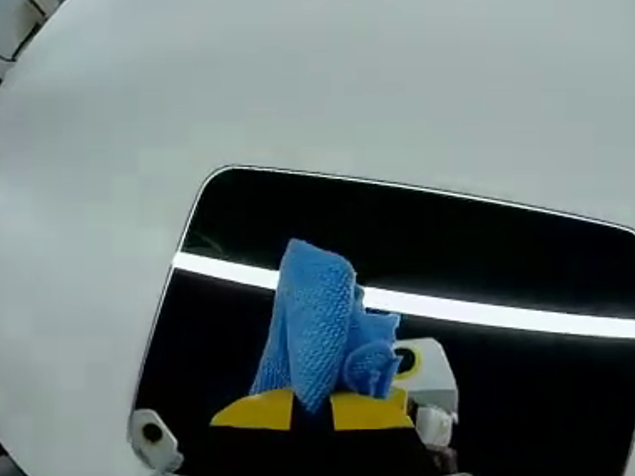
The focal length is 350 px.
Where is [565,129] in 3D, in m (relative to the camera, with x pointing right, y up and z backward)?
(0.133, 0.057, -0.147)

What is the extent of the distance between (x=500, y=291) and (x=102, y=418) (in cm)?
20.2

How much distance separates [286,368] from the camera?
0.106 meters

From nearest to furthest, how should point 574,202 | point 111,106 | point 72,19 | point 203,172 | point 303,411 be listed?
point 303,411 → point 574,202 → point 203,172 → point 111,106 → point 72,19

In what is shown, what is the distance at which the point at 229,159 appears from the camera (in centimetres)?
18.0

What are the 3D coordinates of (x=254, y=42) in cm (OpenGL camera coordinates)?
(-4.1, 13.5, -21.4)

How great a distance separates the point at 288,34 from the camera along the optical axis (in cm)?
21.0

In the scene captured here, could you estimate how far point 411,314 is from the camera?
0.431 feet

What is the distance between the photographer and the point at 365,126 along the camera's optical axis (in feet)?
0.556

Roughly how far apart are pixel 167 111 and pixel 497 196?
20.1cm

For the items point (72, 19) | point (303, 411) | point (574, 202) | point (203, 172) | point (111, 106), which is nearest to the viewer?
point (303, 411)

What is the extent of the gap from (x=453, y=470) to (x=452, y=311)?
0.063m

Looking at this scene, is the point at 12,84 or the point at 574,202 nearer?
the point at 574,202

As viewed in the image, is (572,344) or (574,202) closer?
(572,344)

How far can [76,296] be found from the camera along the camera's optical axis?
0.572 ft

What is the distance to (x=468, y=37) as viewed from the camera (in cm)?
18.0

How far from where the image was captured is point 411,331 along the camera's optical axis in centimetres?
12.9

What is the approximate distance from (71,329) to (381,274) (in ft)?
0.585

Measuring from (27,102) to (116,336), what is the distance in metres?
0.374

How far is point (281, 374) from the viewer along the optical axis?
106mm

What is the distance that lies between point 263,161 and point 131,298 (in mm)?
100

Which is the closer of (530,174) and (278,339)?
(278,339)

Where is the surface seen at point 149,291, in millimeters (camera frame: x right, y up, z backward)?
(-85, -28, -164)
